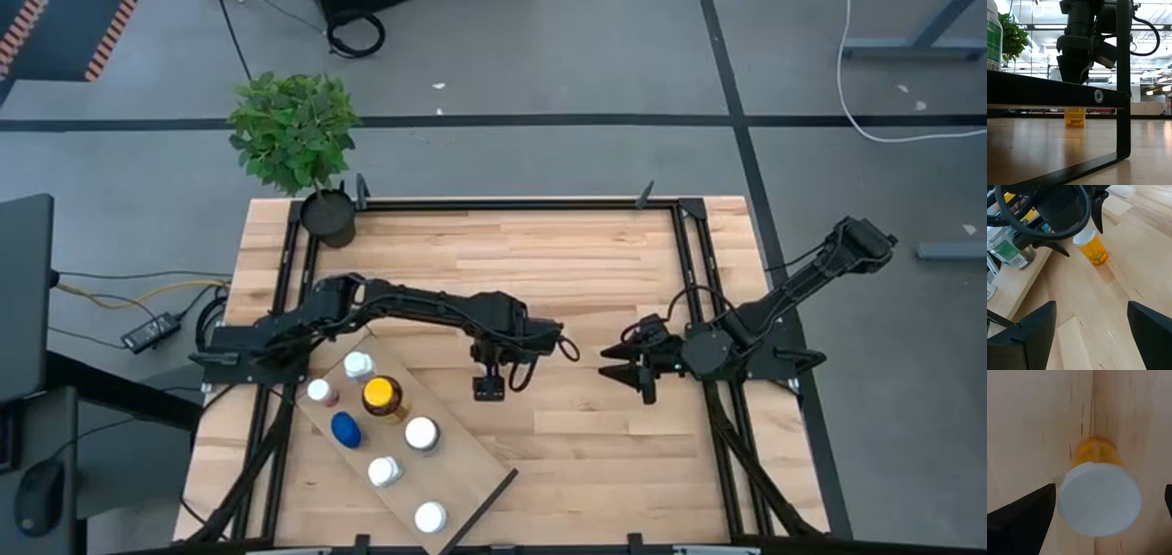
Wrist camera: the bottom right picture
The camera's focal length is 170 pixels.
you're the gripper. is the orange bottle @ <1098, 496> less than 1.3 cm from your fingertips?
no
